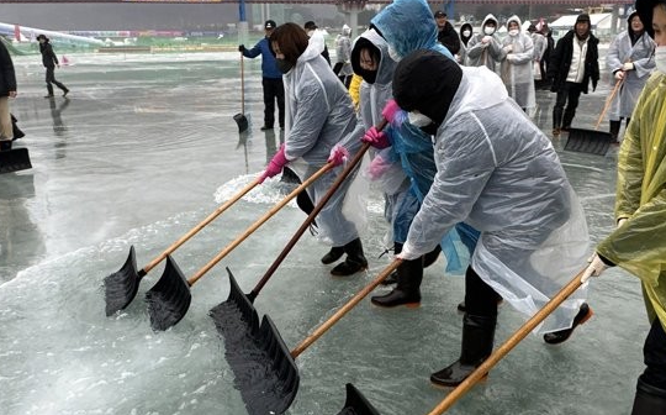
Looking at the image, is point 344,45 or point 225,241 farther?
point 344,45

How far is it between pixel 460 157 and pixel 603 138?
5.90 meters

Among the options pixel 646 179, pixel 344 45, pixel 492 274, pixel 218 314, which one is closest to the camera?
pixel 646 179

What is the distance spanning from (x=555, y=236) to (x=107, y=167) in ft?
17.3

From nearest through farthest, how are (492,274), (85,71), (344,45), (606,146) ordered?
(492,274) → (606,146) → (344,45) → (85,71)

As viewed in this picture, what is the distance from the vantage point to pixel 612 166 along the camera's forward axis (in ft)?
23.1

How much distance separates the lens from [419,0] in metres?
3.04

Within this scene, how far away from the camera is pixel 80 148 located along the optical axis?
7.62 metres

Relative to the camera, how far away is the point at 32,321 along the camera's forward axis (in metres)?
2.93

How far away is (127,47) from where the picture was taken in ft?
149

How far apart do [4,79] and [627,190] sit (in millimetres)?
6539

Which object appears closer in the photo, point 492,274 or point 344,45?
point 492,274

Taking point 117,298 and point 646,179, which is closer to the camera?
point 646,179

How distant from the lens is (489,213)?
248 cm

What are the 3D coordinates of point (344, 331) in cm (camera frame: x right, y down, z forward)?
(5, 65, 306)

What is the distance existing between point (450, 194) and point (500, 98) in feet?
1.35

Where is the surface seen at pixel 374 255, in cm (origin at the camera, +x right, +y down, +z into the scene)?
(27, 34, 418)

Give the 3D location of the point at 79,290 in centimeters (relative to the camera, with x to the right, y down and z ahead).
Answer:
(-153, 50, 331)

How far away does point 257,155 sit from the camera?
7.22 m

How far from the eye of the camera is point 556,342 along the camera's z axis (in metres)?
3.00

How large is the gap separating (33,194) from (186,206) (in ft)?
5.46

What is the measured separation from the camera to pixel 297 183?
4.01 meters

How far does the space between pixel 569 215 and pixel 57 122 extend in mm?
9755
